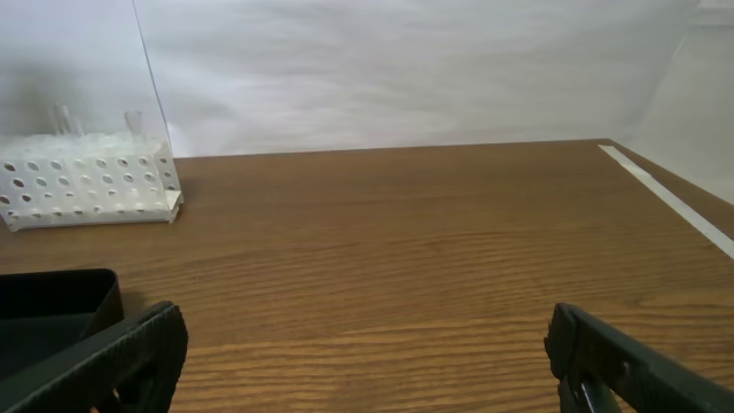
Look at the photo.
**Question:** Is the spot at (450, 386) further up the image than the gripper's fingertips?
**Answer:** no

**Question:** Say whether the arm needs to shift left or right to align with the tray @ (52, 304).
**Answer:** left

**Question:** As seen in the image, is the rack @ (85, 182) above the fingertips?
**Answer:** yes

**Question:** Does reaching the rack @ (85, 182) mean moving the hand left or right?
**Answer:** left

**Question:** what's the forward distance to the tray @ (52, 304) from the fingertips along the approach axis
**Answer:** about 6.4 inches

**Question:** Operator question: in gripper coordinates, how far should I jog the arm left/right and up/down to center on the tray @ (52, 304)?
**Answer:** 10.6 inches to the left, 5.8 inches down

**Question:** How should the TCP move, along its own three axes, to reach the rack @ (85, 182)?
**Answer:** 12.2 inches to the left, 3.6 inches down, 11.5 inches forward

